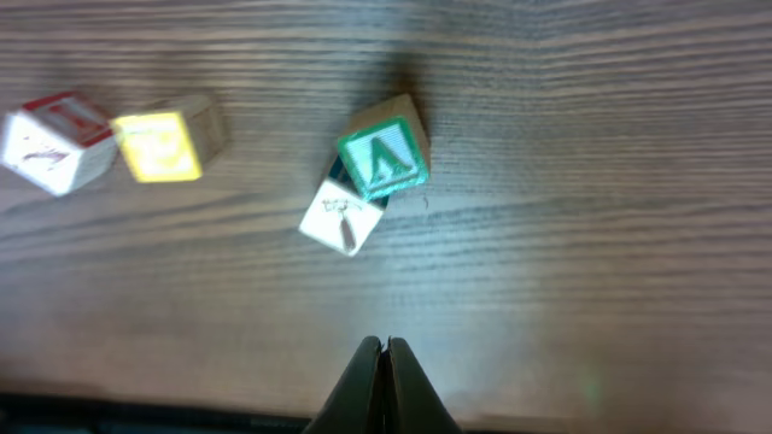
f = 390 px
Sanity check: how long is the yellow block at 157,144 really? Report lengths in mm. Approx. 45 mm.
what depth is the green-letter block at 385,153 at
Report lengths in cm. Approx. 14.6 cm.
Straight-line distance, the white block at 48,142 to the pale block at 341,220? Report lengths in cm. Approx. 13.1 cm.
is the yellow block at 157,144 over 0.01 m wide Yes.
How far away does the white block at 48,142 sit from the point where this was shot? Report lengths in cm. Approx. 16.8 cm.
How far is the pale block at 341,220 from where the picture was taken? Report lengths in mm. Approx. 173 mm.
